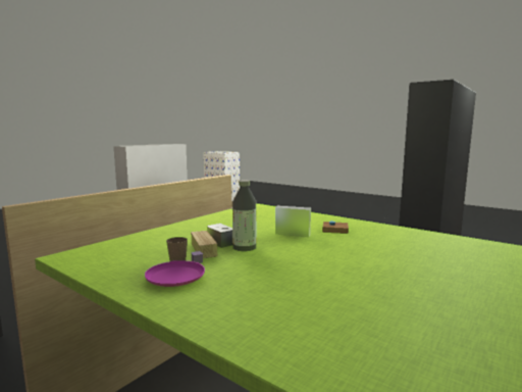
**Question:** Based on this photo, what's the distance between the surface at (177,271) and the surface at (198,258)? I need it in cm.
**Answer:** 7 centimeters.

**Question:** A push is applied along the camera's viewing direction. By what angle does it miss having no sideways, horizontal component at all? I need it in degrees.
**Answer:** 80 degrees.

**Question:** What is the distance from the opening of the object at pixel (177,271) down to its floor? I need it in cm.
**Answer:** 1 centimeter.

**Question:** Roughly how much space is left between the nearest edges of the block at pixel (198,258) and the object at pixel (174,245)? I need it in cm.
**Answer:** 1 centimeter.

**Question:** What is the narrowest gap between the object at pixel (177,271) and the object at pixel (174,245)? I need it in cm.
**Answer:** 1 centimeter.

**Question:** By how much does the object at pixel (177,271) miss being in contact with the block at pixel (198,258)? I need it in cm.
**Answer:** 2 centimeters.

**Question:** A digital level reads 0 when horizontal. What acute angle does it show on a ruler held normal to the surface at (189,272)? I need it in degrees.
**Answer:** 88 degrees.

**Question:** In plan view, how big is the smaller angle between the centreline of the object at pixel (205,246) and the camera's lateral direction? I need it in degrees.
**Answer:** 70 degrees.

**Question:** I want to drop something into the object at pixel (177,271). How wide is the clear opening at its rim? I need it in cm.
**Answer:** 13 centimeters.

